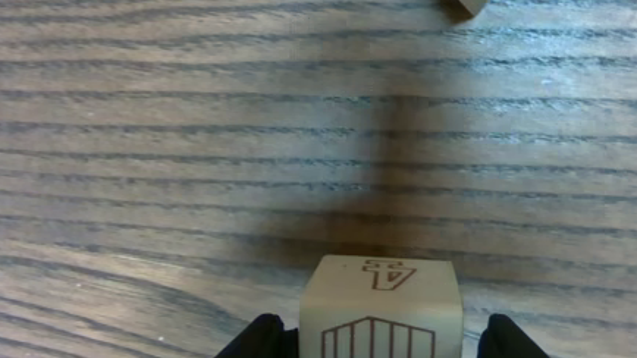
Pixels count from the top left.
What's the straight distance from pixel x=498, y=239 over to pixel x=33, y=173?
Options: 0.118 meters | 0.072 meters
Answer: 0.118 meters
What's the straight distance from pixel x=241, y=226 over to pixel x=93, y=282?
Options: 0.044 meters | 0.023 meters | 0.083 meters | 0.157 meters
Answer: 0.044 meters
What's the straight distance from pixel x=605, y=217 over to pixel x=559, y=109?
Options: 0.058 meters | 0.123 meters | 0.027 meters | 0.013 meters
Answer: 0.027 meters
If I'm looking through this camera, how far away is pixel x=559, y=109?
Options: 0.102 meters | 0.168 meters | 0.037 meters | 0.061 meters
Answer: 0.102 meters
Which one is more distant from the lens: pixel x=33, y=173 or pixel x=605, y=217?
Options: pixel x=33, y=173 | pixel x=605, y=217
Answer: pixel x=33, y=173
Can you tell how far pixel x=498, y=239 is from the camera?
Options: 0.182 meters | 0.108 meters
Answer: 0.108 meters
